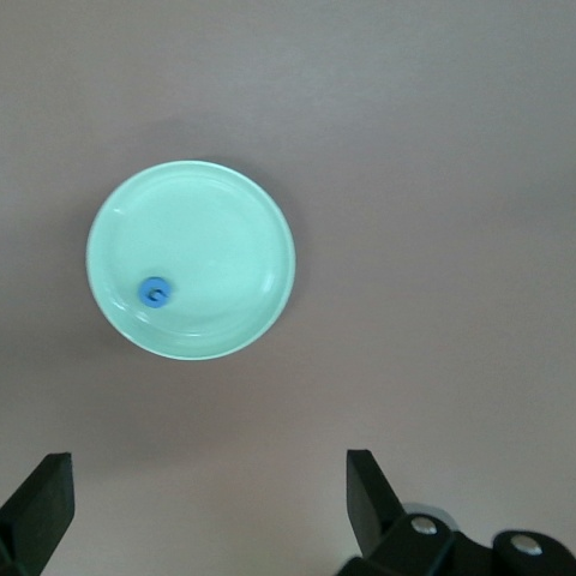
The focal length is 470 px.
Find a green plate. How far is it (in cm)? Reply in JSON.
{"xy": [191, 225], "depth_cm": 45.7}
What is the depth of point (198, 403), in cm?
52.2
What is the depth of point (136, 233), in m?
0.456
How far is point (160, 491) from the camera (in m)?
0.557
